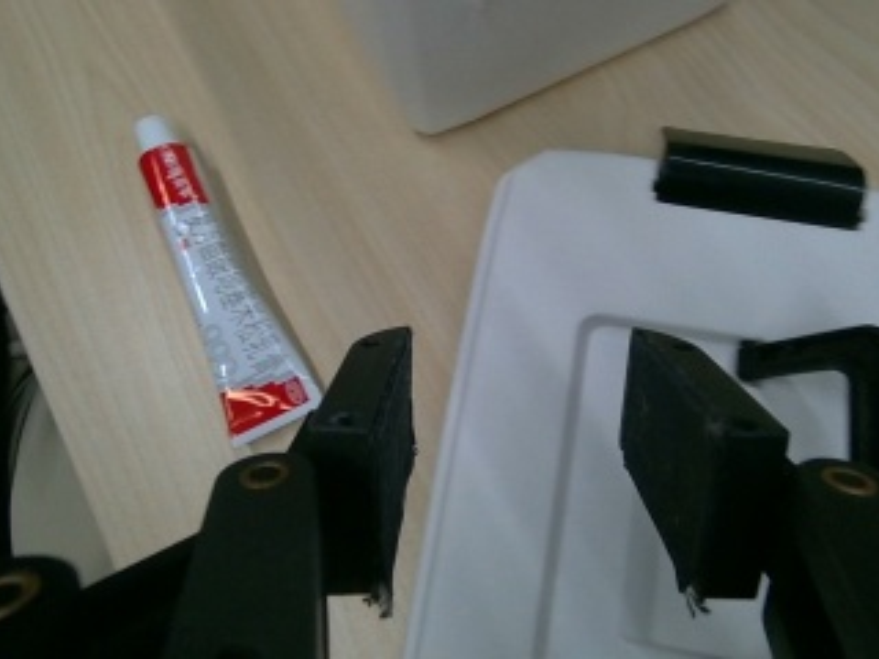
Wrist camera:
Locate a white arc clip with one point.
not in the image
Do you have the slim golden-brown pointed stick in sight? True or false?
false
Point to a black handle, then give the depth in centimeters.
(x=841, y=363), 14.8 centimeters
Give a pixel on a black clip, and its distance along the optical axis in centimeters.
(x=759, y=177), 19.8 centimeters
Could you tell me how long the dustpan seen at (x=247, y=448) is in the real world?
not found
